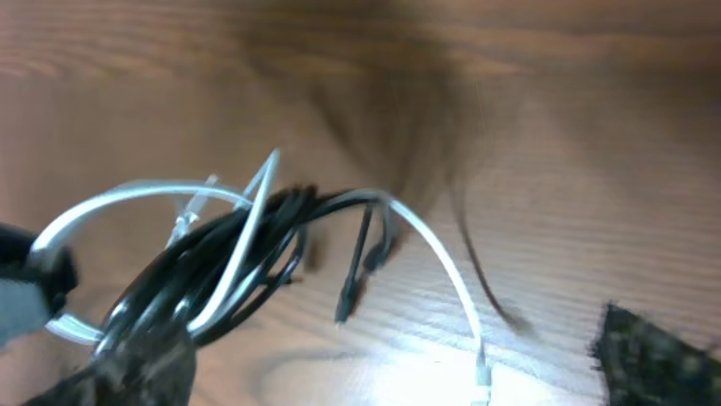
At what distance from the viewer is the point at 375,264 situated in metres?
0.28

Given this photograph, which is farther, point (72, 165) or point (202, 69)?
point (72, 165)

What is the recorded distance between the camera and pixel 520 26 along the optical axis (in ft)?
0.79

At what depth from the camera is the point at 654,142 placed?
207mm

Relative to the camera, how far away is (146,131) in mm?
384

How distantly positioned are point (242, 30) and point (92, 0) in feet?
0.66

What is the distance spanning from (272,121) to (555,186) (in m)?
0.20

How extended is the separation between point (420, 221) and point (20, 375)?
0.45 meters

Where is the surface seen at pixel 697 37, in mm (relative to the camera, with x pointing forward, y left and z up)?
(201, -163, 80)

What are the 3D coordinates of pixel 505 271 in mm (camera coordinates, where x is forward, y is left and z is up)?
(237, -80, -38)

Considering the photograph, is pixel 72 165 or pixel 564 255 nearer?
pixel 564 255

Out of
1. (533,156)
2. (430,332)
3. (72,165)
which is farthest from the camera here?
(72,165)

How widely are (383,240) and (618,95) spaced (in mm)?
152

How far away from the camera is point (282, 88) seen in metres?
0.32

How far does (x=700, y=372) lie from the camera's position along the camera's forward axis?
61 millimetres

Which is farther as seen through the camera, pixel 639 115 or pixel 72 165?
pixel 72 165

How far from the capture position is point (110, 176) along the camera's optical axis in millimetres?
404

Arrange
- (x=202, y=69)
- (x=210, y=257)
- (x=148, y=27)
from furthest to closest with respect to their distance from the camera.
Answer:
(x=148, y=27)
(x=202, y=69)
(x=210, y=257)

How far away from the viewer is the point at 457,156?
0.834 feet

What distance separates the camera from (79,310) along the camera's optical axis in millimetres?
416

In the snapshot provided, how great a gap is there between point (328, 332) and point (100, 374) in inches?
9.06

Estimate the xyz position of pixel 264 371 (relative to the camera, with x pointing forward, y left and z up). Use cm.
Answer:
(31.1, 6.7, -11.8)

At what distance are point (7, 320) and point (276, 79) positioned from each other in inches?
9.13
